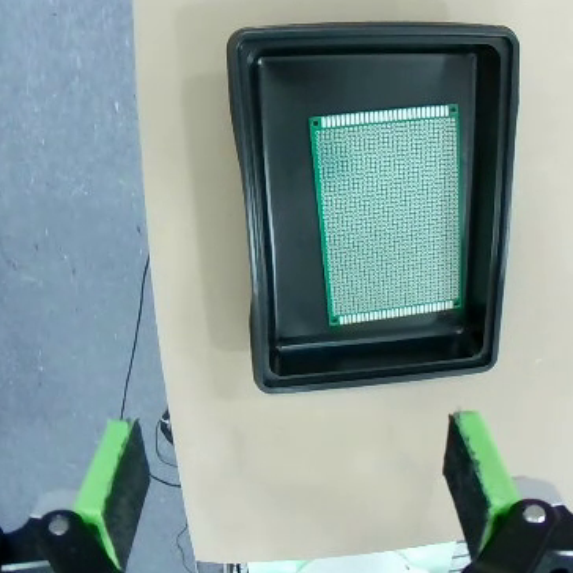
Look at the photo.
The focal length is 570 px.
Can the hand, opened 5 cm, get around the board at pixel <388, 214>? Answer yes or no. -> no
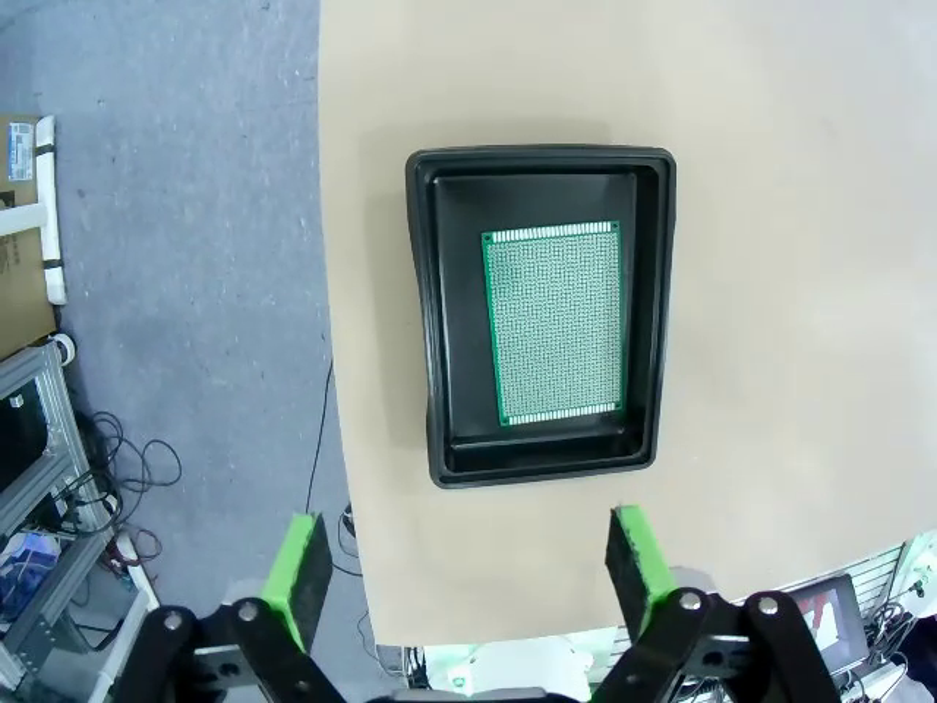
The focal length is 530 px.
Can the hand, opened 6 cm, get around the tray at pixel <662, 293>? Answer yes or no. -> no
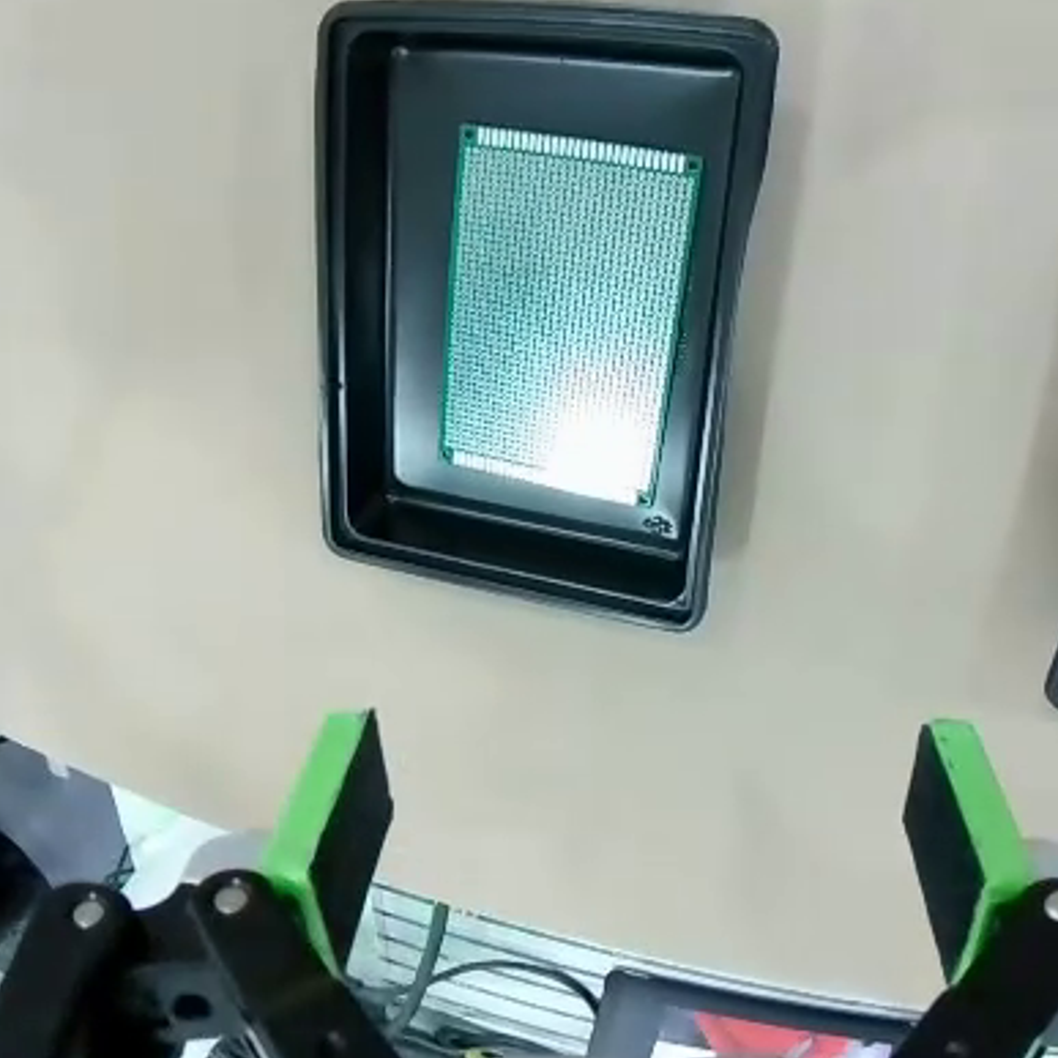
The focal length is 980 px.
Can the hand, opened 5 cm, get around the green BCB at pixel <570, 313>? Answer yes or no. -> no
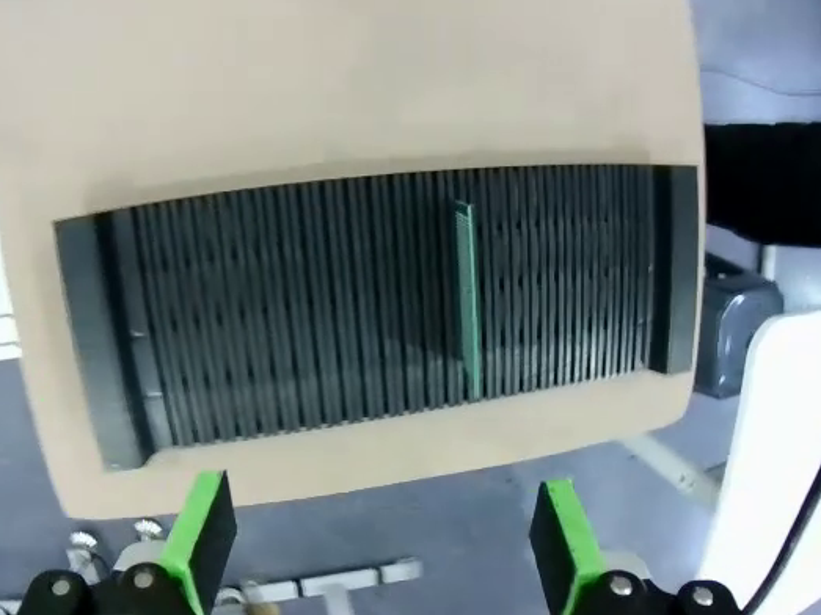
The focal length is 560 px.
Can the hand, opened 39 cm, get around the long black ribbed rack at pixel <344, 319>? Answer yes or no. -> yes
